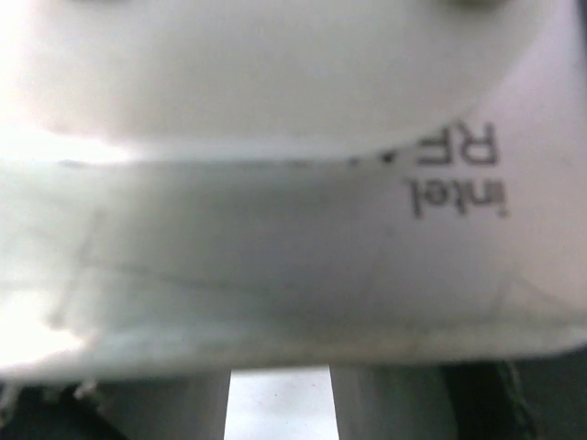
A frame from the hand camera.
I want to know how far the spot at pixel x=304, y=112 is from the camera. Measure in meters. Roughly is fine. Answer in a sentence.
The spot at pixel x=304, y=112 sits 0.04 meters from the camera.

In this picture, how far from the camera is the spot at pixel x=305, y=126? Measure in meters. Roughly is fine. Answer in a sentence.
The estimated depth of the spot at pixel x=305, y=126 from the camera is 0.04 meters.

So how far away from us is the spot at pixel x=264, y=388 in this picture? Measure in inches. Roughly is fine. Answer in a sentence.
The camera is separated from the spot at pixel x=264, y=388 by 17 inches.

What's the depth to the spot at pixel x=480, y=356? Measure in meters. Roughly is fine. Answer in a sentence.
From the viewpoint of this photo, the spot at pixel x=480, y=356 is 0.04 meters away.

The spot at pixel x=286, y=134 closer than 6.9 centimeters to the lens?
Yes.

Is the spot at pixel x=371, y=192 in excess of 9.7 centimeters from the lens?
No.

